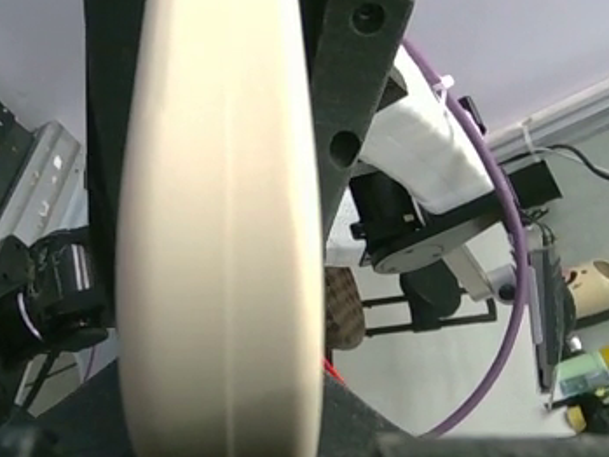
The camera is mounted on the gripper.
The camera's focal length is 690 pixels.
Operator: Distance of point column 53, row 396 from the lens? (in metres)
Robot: 0.601
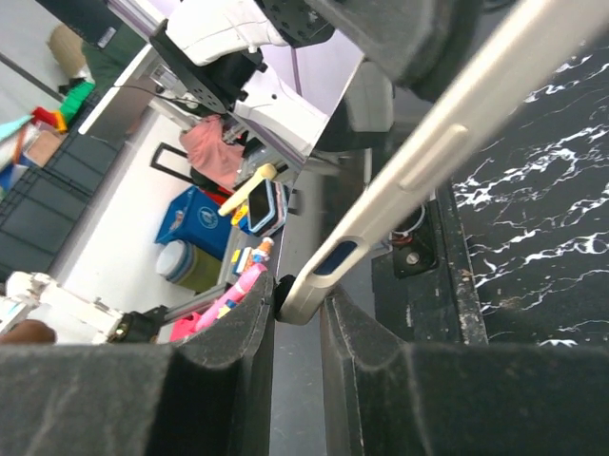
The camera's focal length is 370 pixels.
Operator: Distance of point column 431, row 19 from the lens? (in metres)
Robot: 0.071
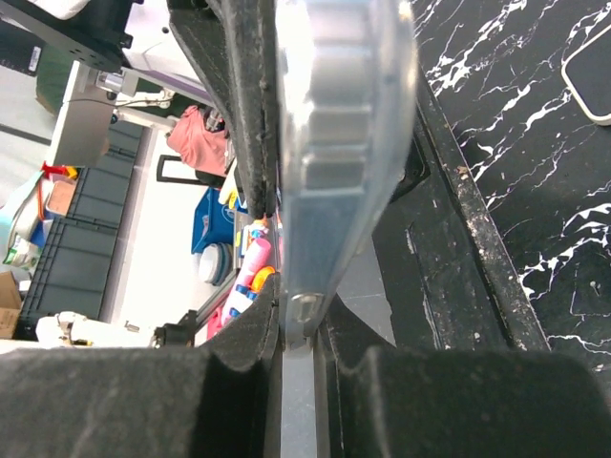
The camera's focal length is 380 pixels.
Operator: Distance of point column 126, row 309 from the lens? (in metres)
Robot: 2.096
